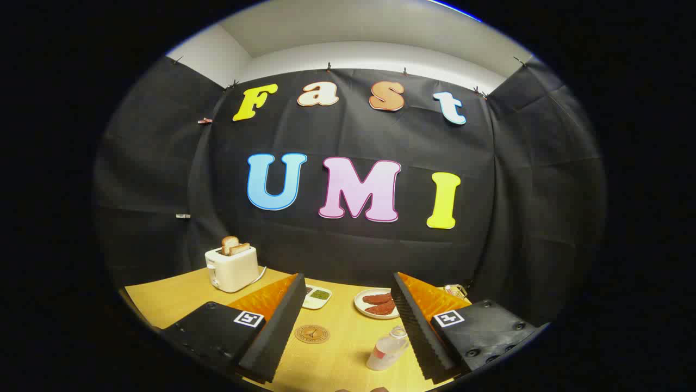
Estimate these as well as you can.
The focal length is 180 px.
1. How far away does the round brown coaster @ 312,334 sit from the point where this was shot?
Approx. 35.3 centimetres.
2. Pixel 437,136 vs pixel 349,296, which is nearer the lens?
Pixel 349,296.
3. what's the real distance pixel 424,238 to pixel 349,296
Approx. 42.7 centimetres.
4. How much is the distance from pixel 318,224 to the round brown coaster @ 312,334?
Approx. 52.7 centimetres.
